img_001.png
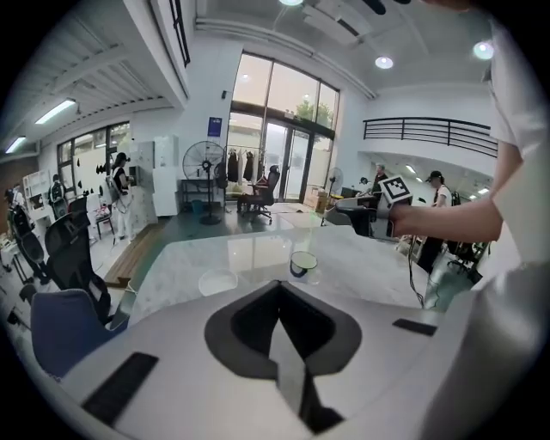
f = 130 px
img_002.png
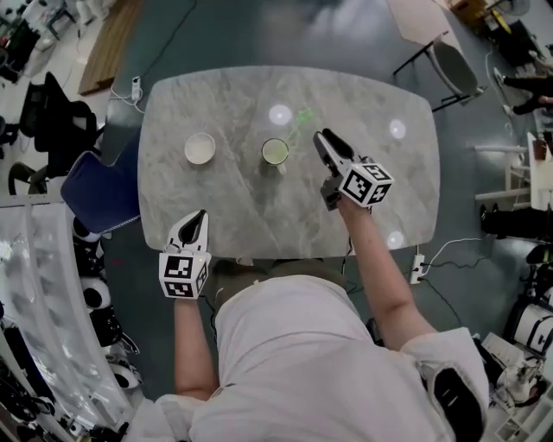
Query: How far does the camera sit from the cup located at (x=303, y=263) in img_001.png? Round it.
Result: roughly 0.3 m
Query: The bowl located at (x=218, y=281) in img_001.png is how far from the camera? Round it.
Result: roughly 0.3 m
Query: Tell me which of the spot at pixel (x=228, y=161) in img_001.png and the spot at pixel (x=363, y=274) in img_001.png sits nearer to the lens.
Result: the spot at pixel (x=363, y=274) in img_001.png
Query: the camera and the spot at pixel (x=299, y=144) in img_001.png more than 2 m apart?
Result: yes
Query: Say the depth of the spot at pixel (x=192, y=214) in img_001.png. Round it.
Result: roughly 2.5 m
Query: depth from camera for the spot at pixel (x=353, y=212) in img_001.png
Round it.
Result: roughly 0.3 m
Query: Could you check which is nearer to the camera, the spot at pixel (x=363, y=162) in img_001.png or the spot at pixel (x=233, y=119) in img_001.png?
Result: the spot at pixel (x=233, y=119) in img_001.png
